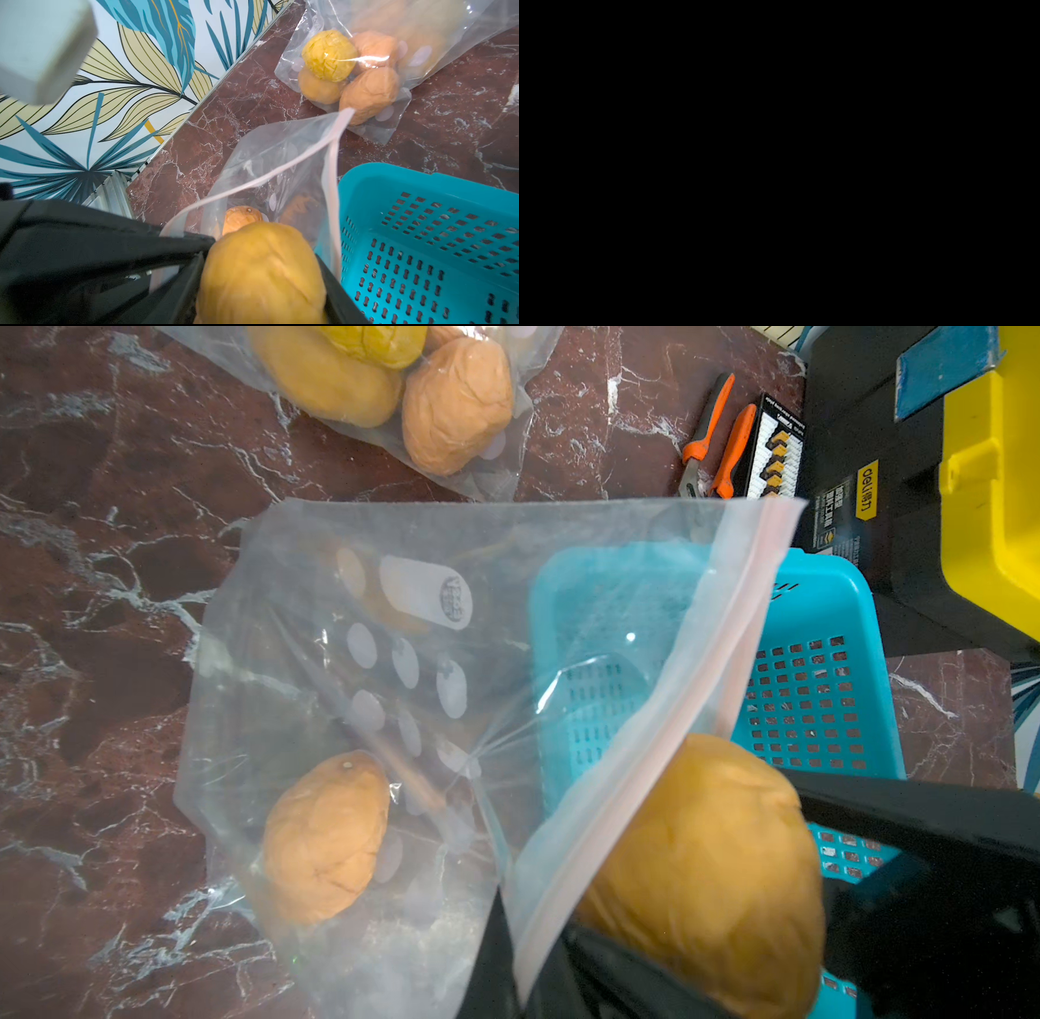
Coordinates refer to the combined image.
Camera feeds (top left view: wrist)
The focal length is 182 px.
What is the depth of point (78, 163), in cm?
44.0
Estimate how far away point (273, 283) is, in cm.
6.5
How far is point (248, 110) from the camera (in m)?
0.40
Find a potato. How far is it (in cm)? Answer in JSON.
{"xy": [260, 291], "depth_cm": 6.4}
